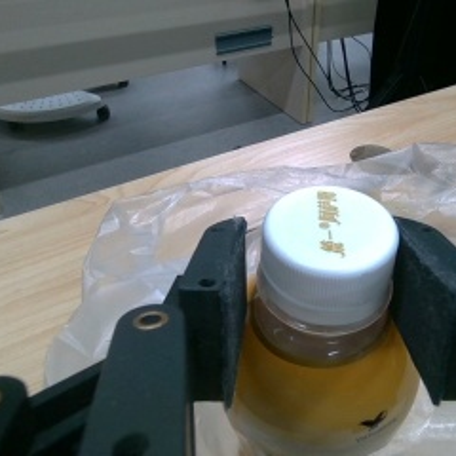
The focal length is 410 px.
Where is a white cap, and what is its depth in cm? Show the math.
Pixel: (331, 238)
Opposite edges: (322, 323), (335, 186)
Size in the image = √((335 − 322)² + (323 − 186)²) = 138 px
Actual size ≈ 3.1 cm
Distance from the camera = focal length × actual size / size in the image = 410 × 3.1 / 138 = 9.2 cm
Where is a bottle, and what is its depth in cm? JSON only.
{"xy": [327, 377], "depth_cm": 8.9}
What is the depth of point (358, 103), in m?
1.748
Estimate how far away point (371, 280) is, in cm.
8.1
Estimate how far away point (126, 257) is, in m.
0.193
